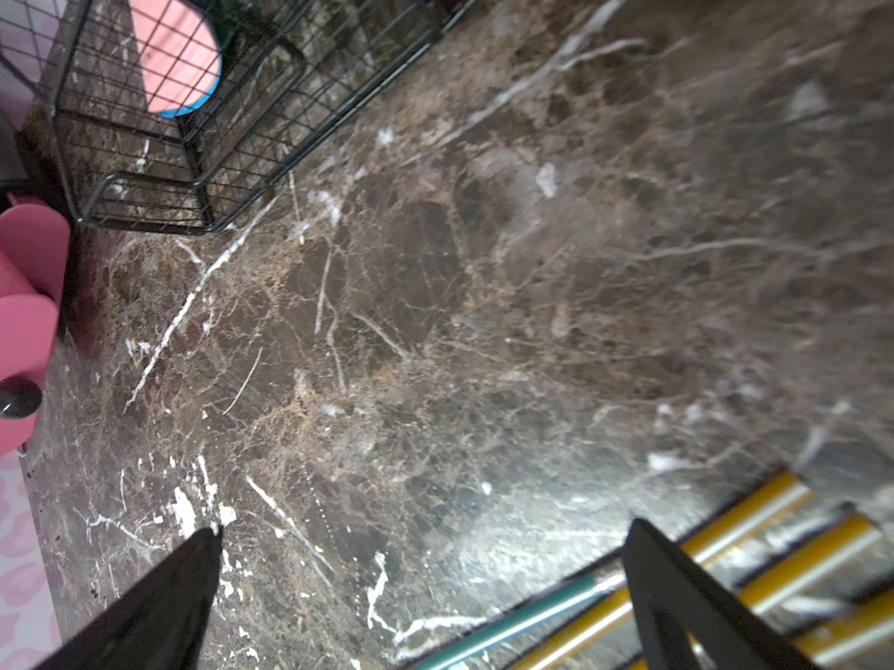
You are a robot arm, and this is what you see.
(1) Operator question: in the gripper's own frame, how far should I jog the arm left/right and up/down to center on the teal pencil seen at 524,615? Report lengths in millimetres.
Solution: The in-plane displacement from the gripper axis to the teal pencil seen at 524,615 amounts to 47 millimetres right and 82 millimetres down.
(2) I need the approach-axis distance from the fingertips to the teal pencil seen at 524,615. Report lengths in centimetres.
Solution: 3.2 centimetres ahead.
